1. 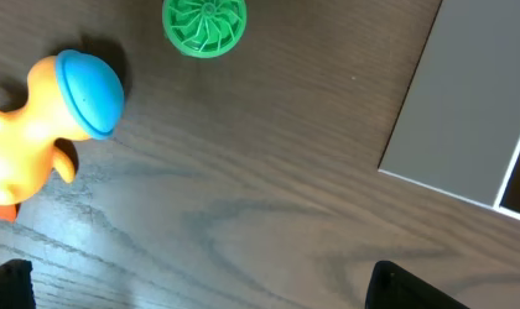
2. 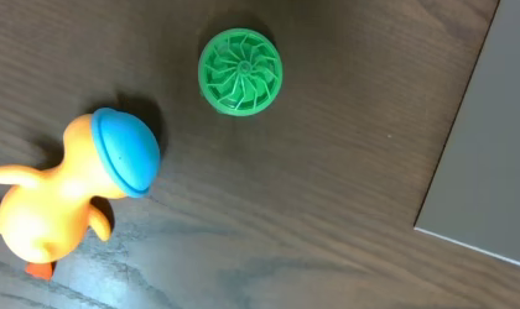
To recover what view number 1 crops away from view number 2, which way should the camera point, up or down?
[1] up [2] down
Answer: [1] up
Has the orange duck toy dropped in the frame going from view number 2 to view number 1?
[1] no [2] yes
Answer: [1] no
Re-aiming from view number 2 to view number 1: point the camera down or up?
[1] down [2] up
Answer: [1] down
